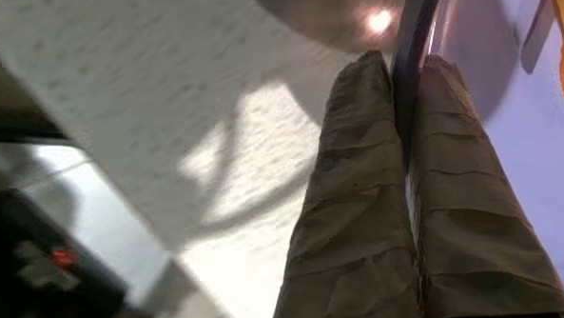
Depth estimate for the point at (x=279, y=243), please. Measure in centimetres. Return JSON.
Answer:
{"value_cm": 27}
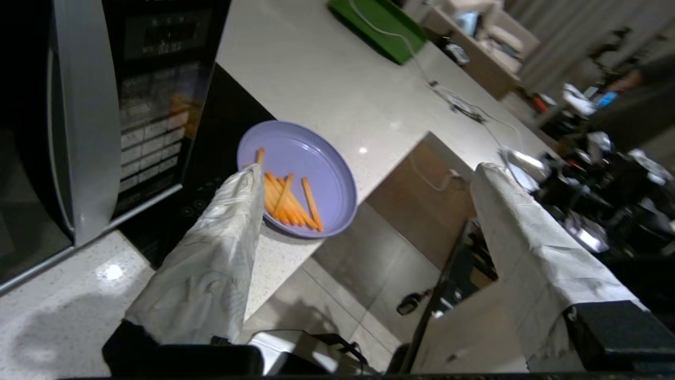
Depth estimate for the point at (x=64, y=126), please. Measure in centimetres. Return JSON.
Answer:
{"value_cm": 19}
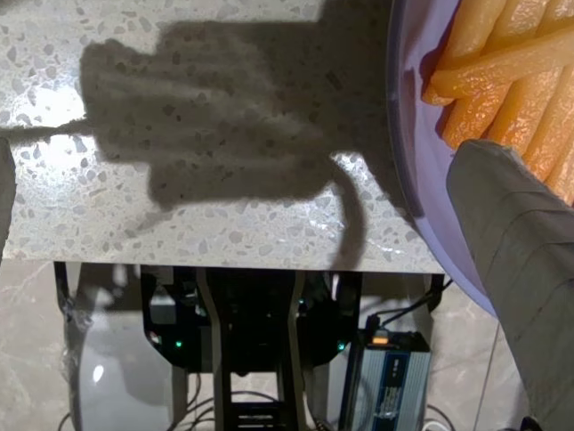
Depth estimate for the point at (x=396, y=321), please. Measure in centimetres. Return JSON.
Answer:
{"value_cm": 90}
